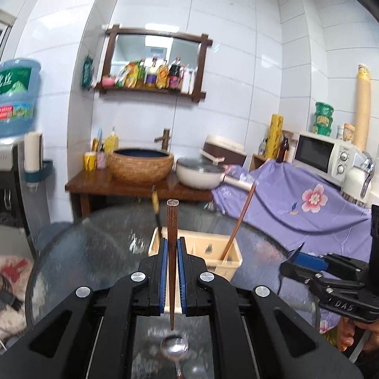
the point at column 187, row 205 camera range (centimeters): 77.8
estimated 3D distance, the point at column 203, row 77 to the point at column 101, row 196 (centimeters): 109.4
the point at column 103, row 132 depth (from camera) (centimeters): 111.5
